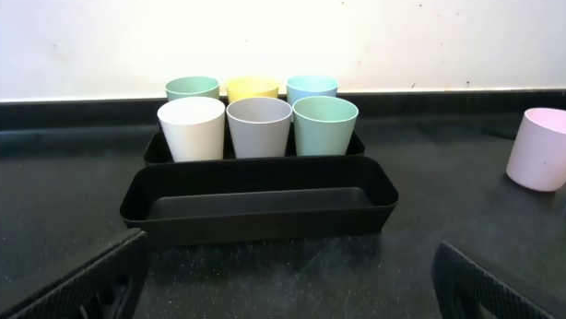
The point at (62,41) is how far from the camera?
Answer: That's 41.7 centimetres.
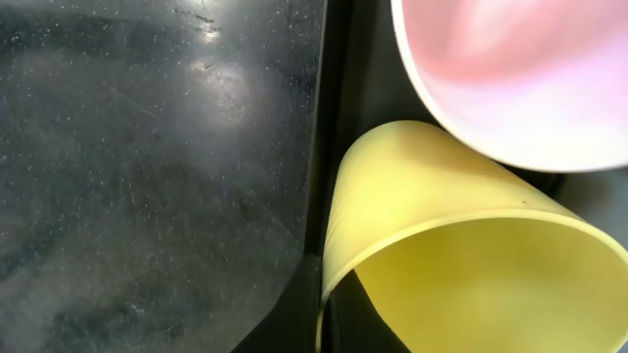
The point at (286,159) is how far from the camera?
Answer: That's 16.2 centimetres.
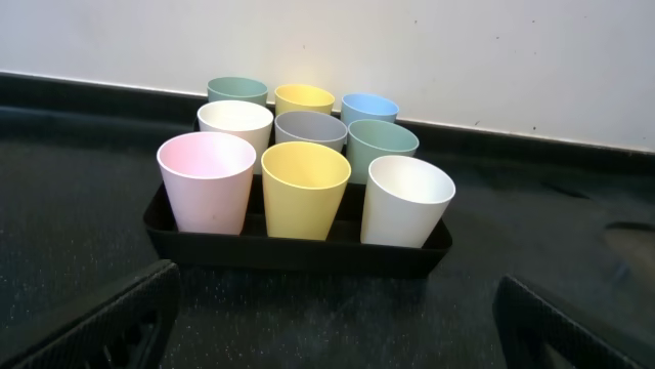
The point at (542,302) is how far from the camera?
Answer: That's 7.2 centimetres.
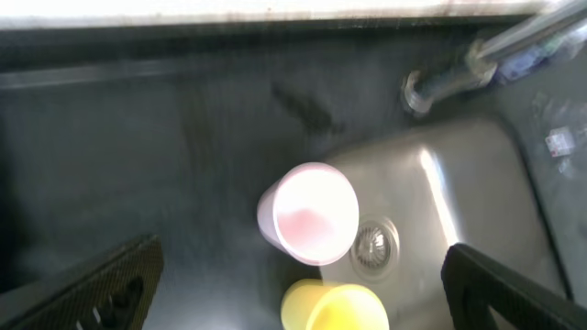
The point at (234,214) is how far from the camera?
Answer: That's 30.0 centimetres.
